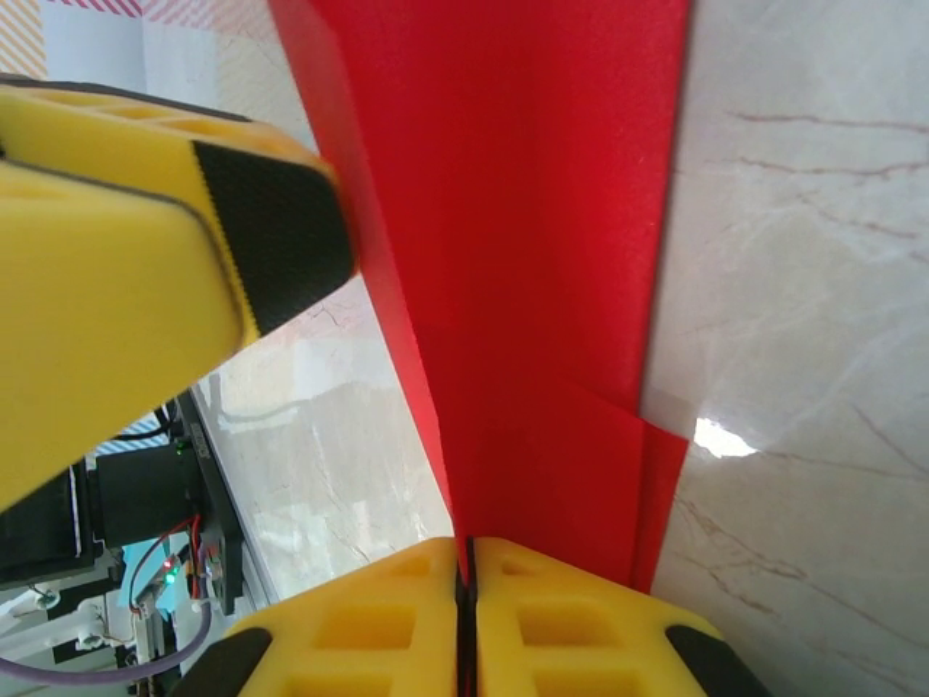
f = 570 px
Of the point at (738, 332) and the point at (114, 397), the point at (738, 332) is lower.
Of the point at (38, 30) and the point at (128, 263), the point at (128, 263) is lower.
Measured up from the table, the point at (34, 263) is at 6.3 cm.
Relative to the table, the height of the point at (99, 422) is 5.9 cm.
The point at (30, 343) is 6.3 cm above the table.
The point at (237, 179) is 4.1 cm above the table.
